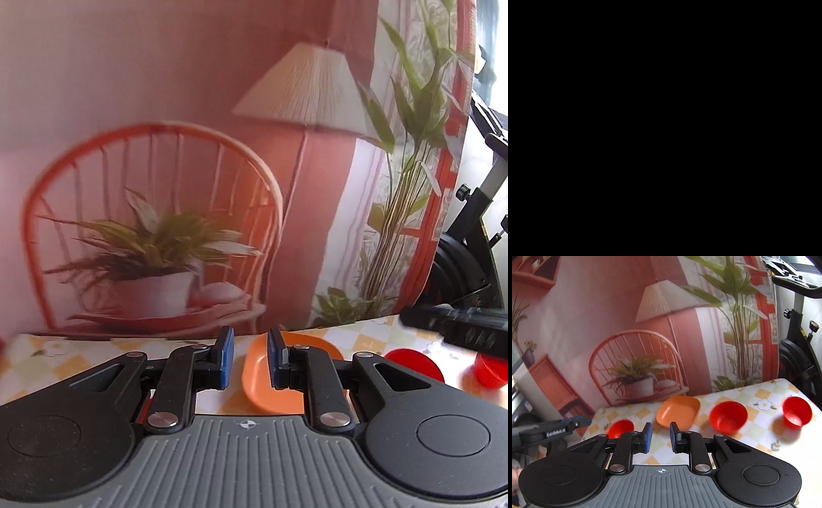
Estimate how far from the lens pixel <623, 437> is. 9.1 centimetres
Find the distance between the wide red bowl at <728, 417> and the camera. 42.7 centimetres
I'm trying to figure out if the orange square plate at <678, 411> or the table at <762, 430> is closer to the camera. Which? the table
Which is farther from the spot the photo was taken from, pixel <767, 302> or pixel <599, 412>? pixel <599, 412>
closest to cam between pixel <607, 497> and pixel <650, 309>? pixel <607, 497>
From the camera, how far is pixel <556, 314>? 42.2 centimetres
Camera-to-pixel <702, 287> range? 41.6 centimetres
